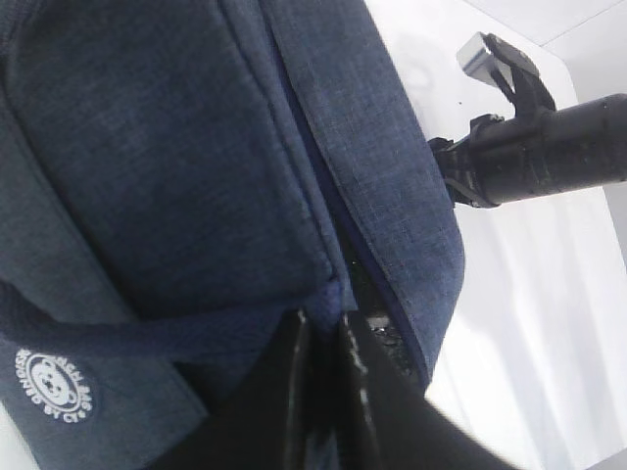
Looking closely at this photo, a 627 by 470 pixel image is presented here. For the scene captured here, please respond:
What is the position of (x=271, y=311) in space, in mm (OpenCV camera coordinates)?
(-10, 22, 113)

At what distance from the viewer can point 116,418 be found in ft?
0.49

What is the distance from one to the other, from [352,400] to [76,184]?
9.1cm

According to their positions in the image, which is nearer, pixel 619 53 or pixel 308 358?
pixel 308 358

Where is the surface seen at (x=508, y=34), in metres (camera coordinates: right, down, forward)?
(0.257, -0.242, 0.639)

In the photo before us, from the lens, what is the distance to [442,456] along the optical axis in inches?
2.46

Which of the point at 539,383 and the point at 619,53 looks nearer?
the point at 539,383

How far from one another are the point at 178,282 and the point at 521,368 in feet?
1.32

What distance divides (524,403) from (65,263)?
1.372ft

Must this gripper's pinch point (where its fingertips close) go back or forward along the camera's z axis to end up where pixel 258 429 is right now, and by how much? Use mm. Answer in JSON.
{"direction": "back", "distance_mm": 50}

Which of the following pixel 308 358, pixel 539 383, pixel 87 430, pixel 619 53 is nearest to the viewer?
pixel 308 358

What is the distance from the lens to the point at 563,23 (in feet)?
2.13

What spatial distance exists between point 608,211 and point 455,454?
730mm

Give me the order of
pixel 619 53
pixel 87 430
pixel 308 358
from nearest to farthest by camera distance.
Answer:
pixel 308 358 < pixel 87 430 < pixel 619 53

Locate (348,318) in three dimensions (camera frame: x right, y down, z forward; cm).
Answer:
(0.8, 2.2, 10.7)

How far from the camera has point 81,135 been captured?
121 mm

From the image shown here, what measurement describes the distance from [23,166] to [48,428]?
96mm

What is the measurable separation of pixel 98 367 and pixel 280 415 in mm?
94

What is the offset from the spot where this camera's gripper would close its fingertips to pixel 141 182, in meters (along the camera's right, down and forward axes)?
(-0.046, -0.044, 0.000)

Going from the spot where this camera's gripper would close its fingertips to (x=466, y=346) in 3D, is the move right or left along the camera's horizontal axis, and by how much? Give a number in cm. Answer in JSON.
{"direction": "right", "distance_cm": 12.3}

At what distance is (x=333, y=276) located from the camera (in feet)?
0.37

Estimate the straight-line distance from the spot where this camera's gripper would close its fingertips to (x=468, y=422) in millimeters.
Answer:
308

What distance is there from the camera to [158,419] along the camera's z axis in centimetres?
14.0

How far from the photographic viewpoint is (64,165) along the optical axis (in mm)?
125

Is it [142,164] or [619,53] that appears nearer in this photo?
[142,164]

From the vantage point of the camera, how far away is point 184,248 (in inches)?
4.81

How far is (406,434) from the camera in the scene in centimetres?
6.8
